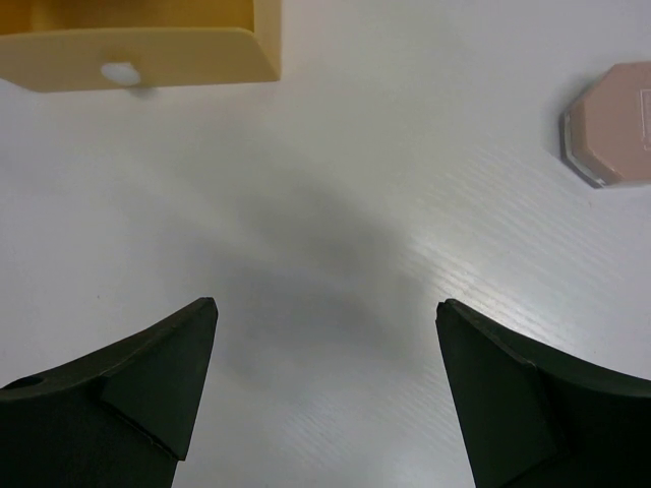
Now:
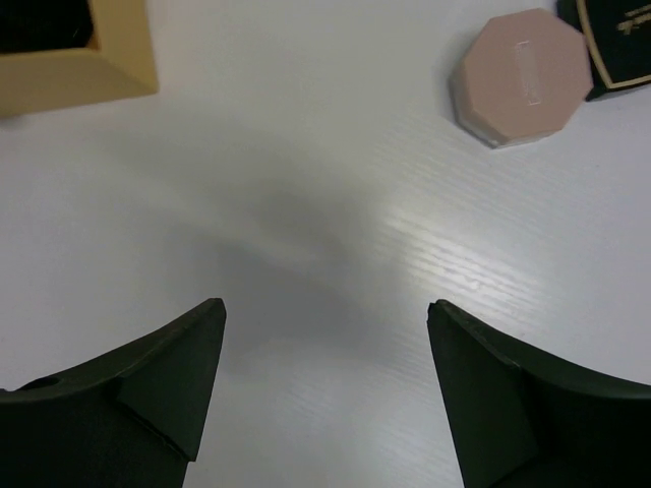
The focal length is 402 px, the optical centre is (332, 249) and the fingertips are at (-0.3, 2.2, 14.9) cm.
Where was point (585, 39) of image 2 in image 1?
out of view
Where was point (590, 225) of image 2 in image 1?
out of view
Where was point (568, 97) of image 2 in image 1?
out of view
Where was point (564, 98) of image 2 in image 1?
out of view
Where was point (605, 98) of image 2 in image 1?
out of view
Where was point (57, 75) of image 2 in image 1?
[207, 50]
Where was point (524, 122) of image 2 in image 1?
[638, 165]
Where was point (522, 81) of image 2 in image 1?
[641, 126]
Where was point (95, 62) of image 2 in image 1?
[246, 41]
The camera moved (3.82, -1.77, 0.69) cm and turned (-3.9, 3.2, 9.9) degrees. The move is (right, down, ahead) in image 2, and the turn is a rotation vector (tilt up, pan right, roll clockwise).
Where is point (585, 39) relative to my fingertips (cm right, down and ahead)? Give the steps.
In image 1: out of view, so can't triangulate
Depth: about 20.0 cm
Right of the camera: about 12.8 cm
Down from the camera: about -10.6 cm
From the fingertips = (right, down, depth) - fingertips = (12.8, -10.6, 20.0) - (-0.3, 2.2, 14.9) = (13.1, -12.8, 5.1) cm
Would the fingertips close on that exact spot? no
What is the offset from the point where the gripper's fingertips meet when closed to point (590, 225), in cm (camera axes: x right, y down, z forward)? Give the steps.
In image 1: out of view, so can't triangulate
Depth: about 22.9 cm
Right of the camera: about 14.9 cm
Down from the camera: about -1.4 cm
From the fingertips = (right, down, depth) - fingertips = (14.9, -1.4, 22.9) - (-0.3, 2.2, 14.9) = (15.2, -3.6, 8.0) cm
Would the fingertips close on that exact spot? no
